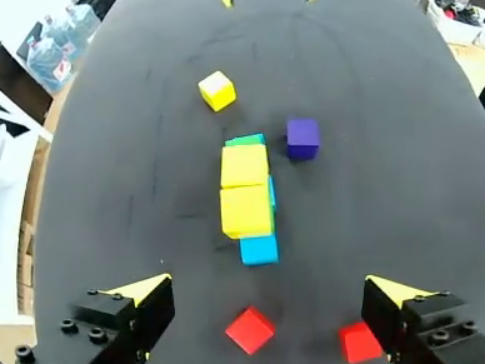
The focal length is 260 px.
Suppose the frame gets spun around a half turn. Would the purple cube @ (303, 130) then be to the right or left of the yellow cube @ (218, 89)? Left
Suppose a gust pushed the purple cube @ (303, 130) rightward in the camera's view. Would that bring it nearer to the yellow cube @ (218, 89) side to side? No
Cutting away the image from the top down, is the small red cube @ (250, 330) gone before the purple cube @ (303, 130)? No
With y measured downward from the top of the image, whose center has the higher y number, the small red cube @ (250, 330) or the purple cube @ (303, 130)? The small red cube
